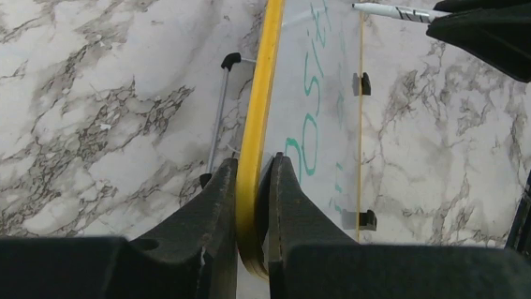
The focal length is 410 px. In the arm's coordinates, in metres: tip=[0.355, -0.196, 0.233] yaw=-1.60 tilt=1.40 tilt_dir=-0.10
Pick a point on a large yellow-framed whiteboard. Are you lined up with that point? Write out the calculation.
Large yellow-framed whiteboard: pixel (305, 97)
Spot straight below the gripper: (256, 166)
Gap right in the image ≈ 0.030 m
Gap up in the image ≈ 0.046 m
Image right, in the arm's axes = (cos(yaw), sin(yaw)) = (cos(-1.60), sin(-1.60)) = (-0.029, -1.000)
Image up, in the arm's axes = (-sin(yaw), cos(yaw)) = (1.000, -0.029)
Move = gap right * image right + gap up * image up = 0.030 * (-0.029, -1.000) + 0.046 * (1.000, -0.029) = (0.045, -0.031) m
Target = tip + move = (0.355, -0.196) + (0.045, -0.031) = (0.400, -0.227) m
Length of the move = sqrt(0.045^2 + (-0.031)^2) = 0.055 m
Lined up (within 0.02 m)? 0.055 >= 0.02, so no
